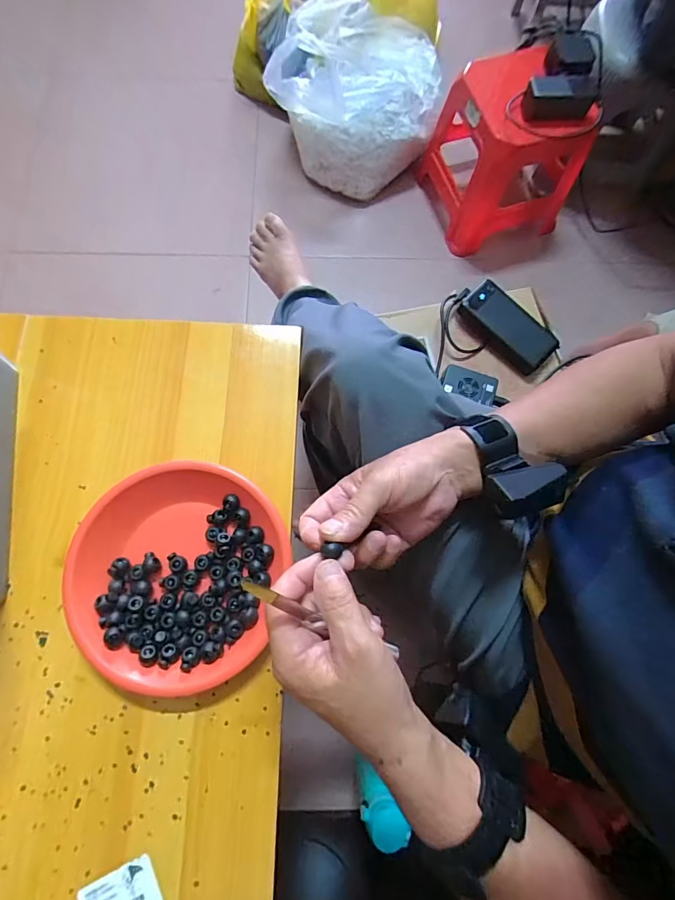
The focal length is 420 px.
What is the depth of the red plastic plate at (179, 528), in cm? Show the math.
Opposite edges: (176, 461), (176, 698)
Real size ≈ 21.9 cm
Size in pixels = 698 - 461 = 237 px
Distance from the camera = focal length × real size / size in pixels = 420 × 21.9 / 237 = 38.8 cm
